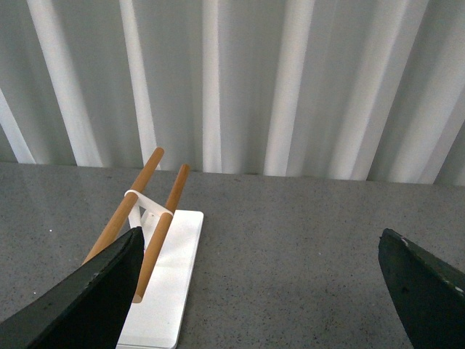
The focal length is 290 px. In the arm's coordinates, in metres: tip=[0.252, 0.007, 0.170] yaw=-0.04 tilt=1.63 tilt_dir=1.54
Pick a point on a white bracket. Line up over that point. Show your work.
White bracket: at (150, 207)
Going straight down, the gripper lands: below the picture
Offset right in the picture ≈ -0.109 m
Offset up in the picture ≈ 0.230 m
Picture right, in the arm's axes = (cos(yaw), sin(yaw)) = (cos(-0.04), sin(-0.04)) = (0.999, -0.040)
Picture up, in the arm's axes = (-sin(yaw), cos(yaw)) = (0.040, 0.999)
Move = offset right * picture right + offset up * picture up = -0.109 * (0.999, -0.040) + 0.230 * (0.040, 0.999) = (-0.100, 0.234) m
Goal = tip + move = (0.252, 0.007) + (-0.100, 0.234) = (0.152, 0.241) m
Distance to move = sqrt((-0.100)^2 + 0.234^2) = 0.254 m
Lined up to begin with (within 0.02 m)? 0.254 >= 0.02, so no
